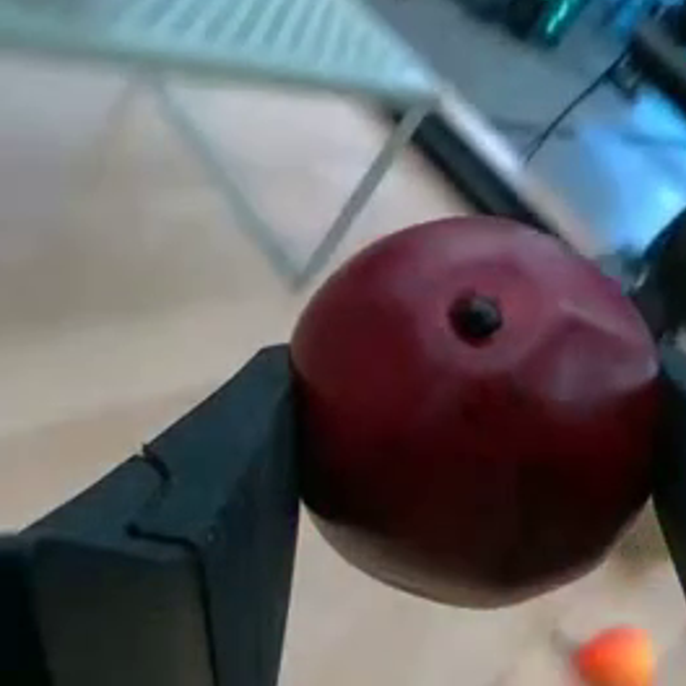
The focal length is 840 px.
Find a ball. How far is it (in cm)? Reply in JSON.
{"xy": [476, 404], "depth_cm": 8.7}
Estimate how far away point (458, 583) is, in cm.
9.5
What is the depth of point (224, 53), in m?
0.350
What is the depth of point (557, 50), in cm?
539.4
